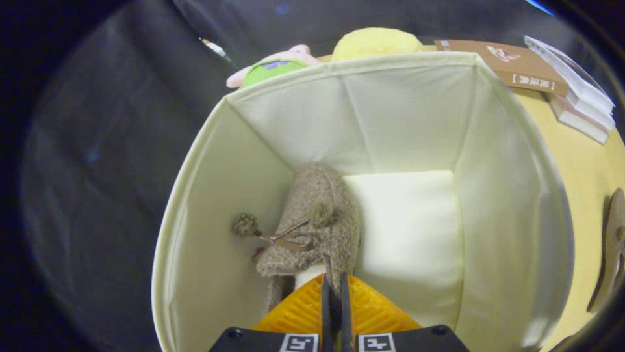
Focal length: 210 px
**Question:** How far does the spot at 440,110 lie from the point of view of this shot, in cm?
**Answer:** Looking through the camera, the spot at 440,110 is about 13.0 centimeters away.

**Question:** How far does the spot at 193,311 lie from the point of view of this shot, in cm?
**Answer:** Looking through the camera, the spot at 193,311 is about 10.5 centimeters away.

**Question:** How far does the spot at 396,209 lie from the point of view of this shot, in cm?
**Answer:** Looking through the camera, the spot at 396,209 is about 20.3 centimeters away.

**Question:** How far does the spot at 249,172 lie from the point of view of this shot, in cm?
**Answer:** Looking through the camera, the spot at 249,172 is about 18.8 centimeters away.

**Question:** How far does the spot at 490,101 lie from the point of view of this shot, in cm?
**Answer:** Looking through the camera, the spot at 490,101 is about 8.7 centimeters away.

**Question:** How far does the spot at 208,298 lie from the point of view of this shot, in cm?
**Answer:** Looking through the camera, the spot at 208,298 is about 12.2 centimeters away.

